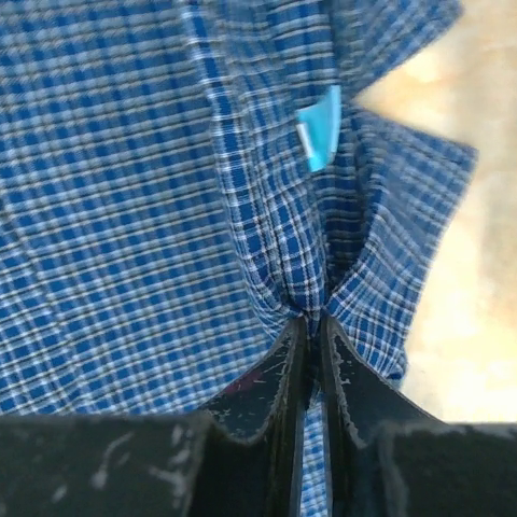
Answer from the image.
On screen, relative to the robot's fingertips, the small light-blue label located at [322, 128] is higher.
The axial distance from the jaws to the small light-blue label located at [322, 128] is 6 cm.
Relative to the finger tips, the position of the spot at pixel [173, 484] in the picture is lower.
